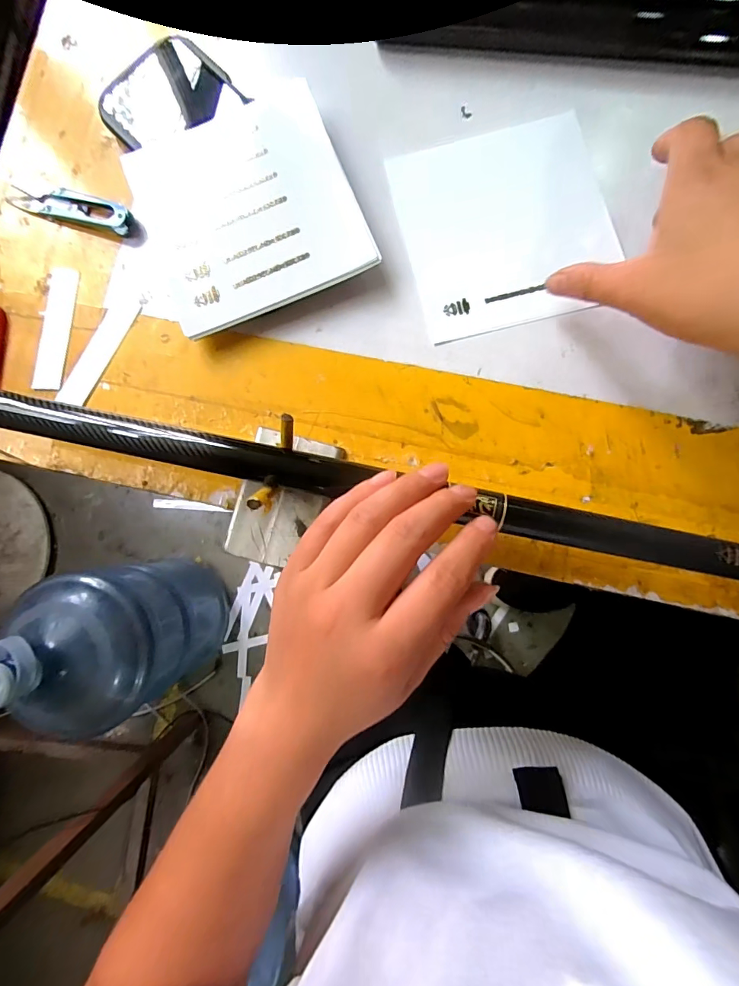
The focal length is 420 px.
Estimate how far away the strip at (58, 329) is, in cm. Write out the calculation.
Edges: (65, 268), (46, 391)
Real size ≈ 8.5 cm
Size in pixels = √((65 − 46)² + (391 − 268)²) = 124 px
Distance from the camera = focal length × real size / size in pixels = 420 × 8.5 / 124 = 28.8 cm
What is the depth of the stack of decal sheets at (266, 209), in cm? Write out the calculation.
Edges: (145, 244), (339, 160)
Real size ≈ 13.9 cm
Size in pixels = √((339 − 145)² + (244 − 160)²) = 211 px
Distance from the camera = focal length × real size / size in pixels = 420 × 13.9 / 211 = 27.7 cm
